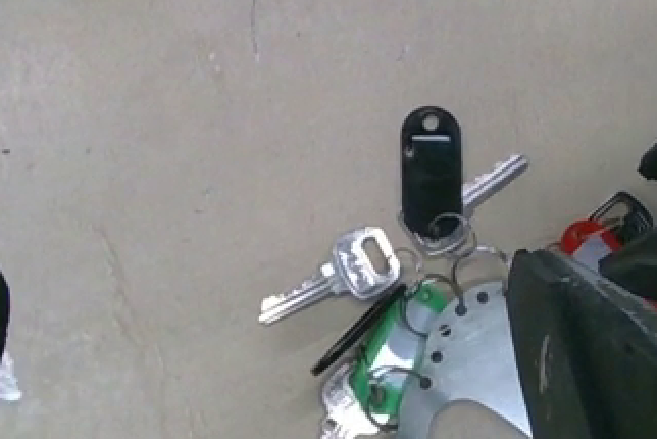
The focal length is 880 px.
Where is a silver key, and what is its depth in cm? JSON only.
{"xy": [360, 270], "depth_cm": 31.8}
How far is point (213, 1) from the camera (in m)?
0.338
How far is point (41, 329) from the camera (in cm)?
31.1
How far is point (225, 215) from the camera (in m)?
0.321
